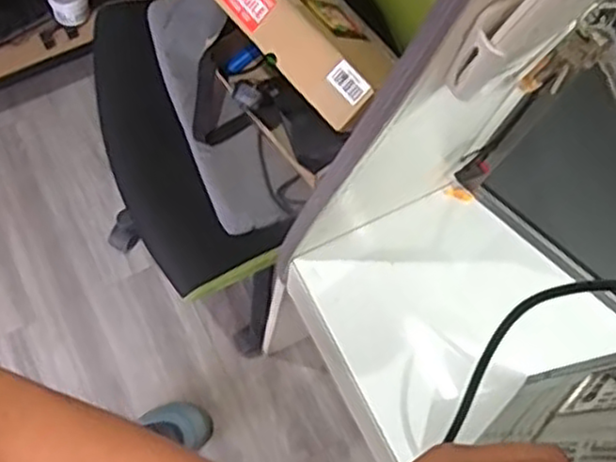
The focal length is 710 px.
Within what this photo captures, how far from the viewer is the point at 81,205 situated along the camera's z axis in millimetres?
1447

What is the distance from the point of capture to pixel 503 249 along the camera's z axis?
28.70 inches

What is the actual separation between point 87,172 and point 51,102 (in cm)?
20.0

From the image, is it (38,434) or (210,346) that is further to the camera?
(210,346)

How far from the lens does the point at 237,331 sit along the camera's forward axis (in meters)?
1.400

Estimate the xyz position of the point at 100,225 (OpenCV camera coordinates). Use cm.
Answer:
(-42.6, -1.2, 143.3)

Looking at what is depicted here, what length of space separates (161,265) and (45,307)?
241 mm

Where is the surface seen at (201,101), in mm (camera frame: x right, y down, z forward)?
(-157, -192, 1039)

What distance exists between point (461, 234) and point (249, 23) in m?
0.396

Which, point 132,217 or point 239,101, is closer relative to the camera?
point 239,101

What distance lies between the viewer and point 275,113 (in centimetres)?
106.0

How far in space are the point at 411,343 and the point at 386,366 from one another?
1.25 inches

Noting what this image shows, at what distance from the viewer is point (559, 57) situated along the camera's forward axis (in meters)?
0.463

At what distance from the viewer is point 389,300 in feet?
2.312

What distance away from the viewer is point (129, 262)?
1.427 metres

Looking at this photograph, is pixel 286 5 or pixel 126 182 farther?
pixel 126 182

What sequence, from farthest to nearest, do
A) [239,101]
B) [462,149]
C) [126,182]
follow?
[126,182], [239,101], [462,149]

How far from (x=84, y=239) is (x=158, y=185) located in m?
0.202

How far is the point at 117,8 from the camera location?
46.29 inches

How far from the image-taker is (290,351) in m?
1.416

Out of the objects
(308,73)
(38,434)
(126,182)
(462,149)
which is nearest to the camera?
(38,434)

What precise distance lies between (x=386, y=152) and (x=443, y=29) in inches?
6.22

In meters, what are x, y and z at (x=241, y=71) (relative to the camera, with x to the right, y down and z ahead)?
(-0.104, -0.247, 1.097)
